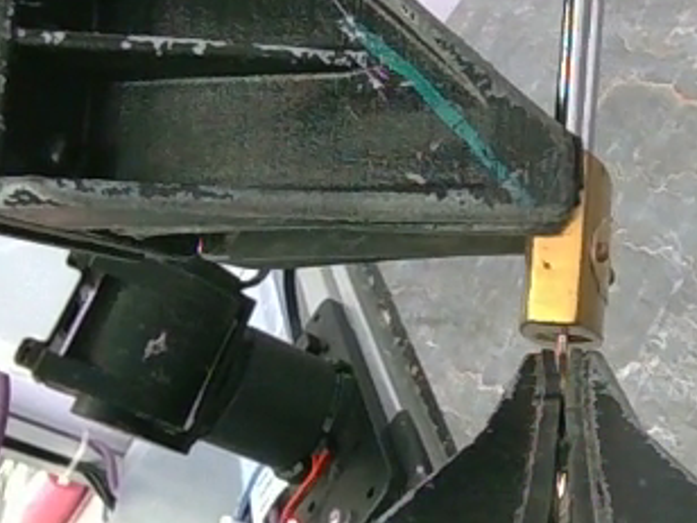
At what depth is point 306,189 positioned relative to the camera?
144mm

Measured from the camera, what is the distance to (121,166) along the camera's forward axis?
15.5 cm

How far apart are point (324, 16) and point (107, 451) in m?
0.764

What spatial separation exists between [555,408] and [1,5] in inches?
3.72

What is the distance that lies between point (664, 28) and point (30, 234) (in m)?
0.347

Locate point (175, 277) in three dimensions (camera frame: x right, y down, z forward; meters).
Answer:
(-0.075, 0.007, 0.476)

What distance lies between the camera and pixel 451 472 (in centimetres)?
9.7

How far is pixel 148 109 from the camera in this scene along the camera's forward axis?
0.155 metres

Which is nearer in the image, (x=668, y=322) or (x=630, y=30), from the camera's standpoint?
(x=668, y=322)

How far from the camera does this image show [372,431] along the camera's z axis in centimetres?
48.7

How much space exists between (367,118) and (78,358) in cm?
34.2

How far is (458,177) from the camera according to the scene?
0.455ft

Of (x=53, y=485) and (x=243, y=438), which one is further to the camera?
(x=53, y=485)

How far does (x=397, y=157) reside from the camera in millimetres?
142

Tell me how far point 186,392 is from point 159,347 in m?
0.025

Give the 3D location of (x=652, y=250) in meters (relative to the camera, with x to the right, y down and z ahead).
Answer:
(0.119, -0.004, 0.369)

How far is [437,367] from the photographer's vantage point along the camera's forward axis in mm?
479

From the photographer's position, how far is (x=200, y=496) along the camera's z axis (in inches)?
26.64

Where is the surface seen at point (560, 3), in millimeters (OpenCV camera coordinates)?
(122, -150, 554)

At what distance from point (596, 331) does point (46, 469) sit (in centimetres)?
78.1

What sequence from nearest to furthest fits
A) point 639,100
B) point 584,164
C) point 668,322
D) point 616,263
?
1. point 584,164
2. point 668,322
3. point 616,263
4. point 639,100

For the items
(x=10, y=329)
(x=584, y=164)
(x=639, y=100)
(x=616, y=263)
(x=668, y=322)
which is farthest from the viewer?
(x=10, y=329)

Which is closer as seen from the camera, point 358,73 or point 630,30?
point 358,73
